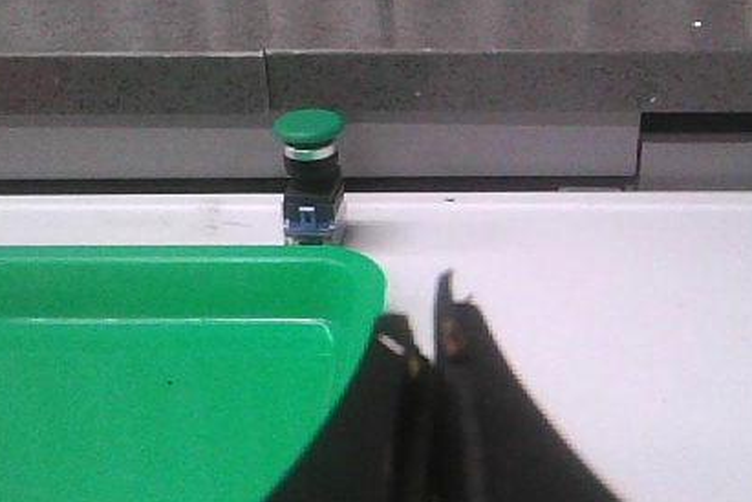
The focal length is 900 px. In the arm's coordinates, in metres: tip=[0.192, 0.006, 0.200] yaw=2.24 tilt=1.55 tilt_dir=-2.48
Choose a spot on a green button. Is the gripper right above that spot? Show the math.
Green button: pixel (311, 174)
Where the gripper would land: below the image
Offset right in the image ≈ -0.066 m
Offset up in the image ≈ 0.339 m
Image right, in the arm's axes = (cos(yaw), sin(yaw)) = (cos(2.24), sin(2.24)) = (-0.620, 0.784)
Image up, in the arm's axes = (-sin(yaw), cos(yaw)) = (-0.784, -0.620)
Move = offset right × image right + offset up × image up = -0.066 × (-0.620, 0.784) + 0.339 × (-0.784, -0.620) = (-0.225, -0.262) m
Target = tip + move = (0.192, 0.006) + (-0.225, -0.262) = (-0.033, -0.256) m
Distance to move = √((-0.225)² + (-0.262)²) = 0.345 m
Lined up (within 0.02 m)? 0.345 ≥ 0.02, so no
